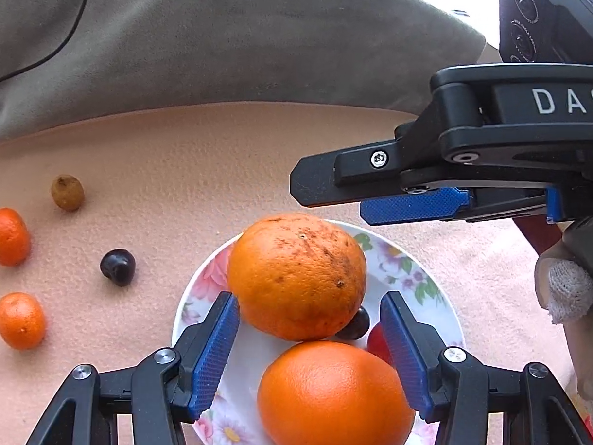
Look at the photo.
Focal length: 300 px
In distance from the camera, the floral white plate at column 433, row 311 compared with the speckled large orange at column 298, row 275 is farther.
For the grey cushion at column 180, row 24 versus the brown longan at column 67, row 192 in the camera frame, the vertical direction is up.
The horizontal direction the brown longan at column 67, row 192 must move in the image to reach the grey cushion at column 180, row 24 is right.
In the image, the floral white plate at column 433, row 311 is, relative to the brown longan at column 67, row 192, on the right.
If the smooth orange at column 336, row 405 were picked up and set down at the brown longan at column 67, row 192, it would have traveled across the image to the left.
The horizontal direction the dark cherry at column 118, row 267 must move in the image to reach the speckled large orange at column 298, row 275 is right.
The way the smooth orange at column 336, row 405 must go, vertically in the frame, to land at the grey cushion at column 180, row 24 is up.
Considering only the image's vertical axis, the way the dark cherry at column 118, row 267 lies from the smooth orange at column 336, row 405 is up.
